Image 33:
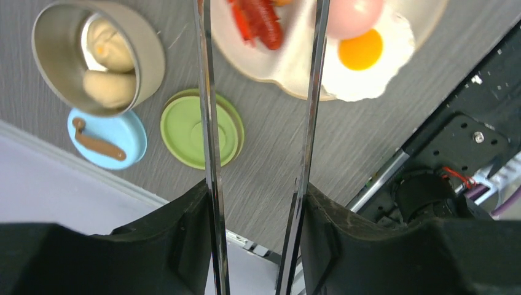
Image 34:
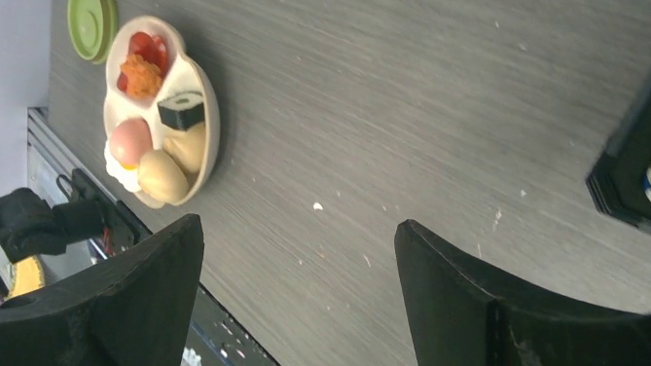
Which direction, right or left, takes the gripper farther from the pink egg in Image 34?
Right.
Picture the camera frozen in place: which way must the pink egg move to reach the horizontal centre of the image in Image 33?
Left.
